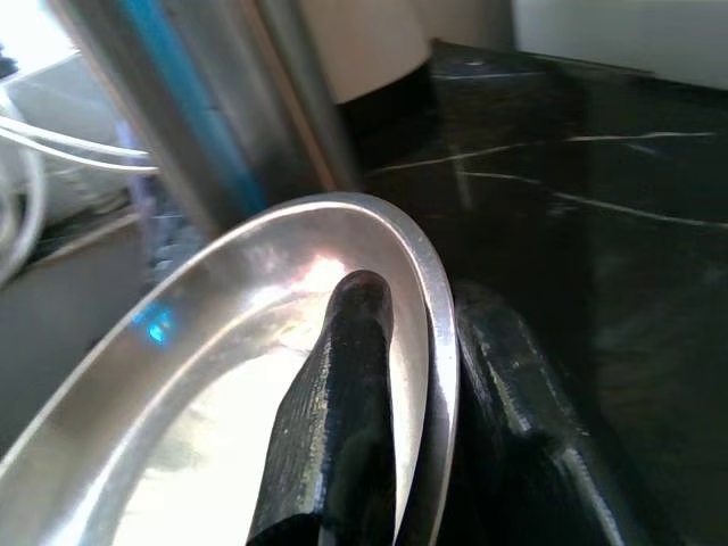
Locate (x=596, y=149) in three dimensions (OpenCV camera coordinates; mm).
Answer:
(128, -63, 242)

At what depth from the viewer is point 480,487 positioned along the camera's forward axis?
65 mm

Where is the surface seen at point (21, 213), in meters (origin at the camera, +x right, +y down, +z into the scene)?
(-0.316, -0.051, 0.424)

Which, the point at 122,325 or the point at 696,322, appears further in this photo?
the point at 122,325

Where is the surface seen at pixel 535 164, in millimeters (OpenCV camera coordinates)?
(98, -57, 251)

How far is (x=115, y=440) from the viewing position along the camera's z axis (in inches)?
7.44

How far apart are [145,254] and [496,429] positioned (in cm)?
33.9

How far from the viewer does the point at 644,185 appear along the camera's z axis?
0.677 feet

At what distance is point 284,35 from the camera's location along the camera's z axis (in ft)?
0.711

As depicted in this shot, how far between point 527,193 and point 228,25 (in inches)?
6.46

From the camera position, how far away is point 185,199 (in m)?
0.255

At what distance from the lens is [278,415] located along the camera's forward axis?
0.217ft

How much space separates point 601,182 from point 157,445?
0.233 metres

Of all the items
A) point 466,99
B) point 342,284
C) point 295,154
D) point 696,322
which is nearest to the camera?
point 342,284

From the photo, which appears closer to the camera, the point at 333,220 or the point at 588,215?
the point at 333,220

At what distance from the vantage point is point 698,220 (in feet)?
0.586

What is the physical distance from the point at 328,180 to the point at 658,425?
192 millimetres

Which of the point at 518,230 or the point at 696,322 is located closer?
the point at 696,322

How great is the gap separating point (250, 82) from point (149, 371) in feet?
0.466

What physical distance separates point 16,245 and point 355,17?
36.6 cm

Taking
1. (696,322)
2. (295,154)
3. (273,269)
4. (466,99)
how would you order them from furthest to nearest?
(466,99) → (295,154) → (273,269) → (696,322)

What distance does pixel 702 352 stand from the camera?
13.6 cm

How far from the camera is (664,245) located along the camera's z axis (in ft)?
0.571
